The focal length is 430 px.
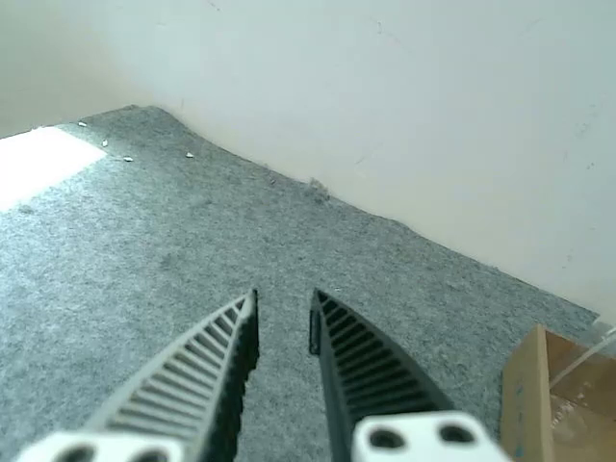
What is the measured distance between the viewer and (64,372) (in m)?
0.229

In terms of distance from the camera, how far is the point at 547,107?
0.382 m

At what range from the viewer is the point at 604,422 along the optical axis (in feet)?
0.911

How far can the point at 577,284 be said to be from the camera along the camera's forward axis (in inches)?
17.06

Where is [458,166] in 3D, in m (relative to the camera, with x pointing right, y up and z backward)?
(0.157, 0.070, -0.447)

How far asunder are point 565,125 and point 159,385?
410mm

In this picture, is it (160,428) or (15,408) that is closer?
(160,428)

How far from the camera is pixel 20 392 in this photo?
0.216 m

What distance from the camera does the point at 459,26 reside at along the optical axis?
0.382 m

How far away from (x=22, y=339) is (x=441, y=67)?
0.391m

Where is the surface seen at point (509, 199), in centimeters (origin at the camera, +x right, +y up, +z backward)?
(20.4, 3.5, -43.8)

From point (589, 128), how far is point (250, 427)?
364 millimetres

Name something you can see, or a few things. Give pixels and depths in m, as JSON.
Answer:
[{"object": "pale wall", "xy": [404, 115], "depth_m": 0.448}]

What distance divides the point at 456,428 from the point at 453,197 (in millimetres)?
413

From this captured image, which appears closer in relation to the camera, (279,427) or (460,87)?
(279,427)

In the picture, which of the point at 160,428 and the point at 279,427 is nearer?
the point at 160,428

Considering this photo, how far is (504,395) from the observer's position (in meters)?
0.272

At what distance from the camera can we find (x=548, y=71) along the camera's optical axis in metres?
0.368
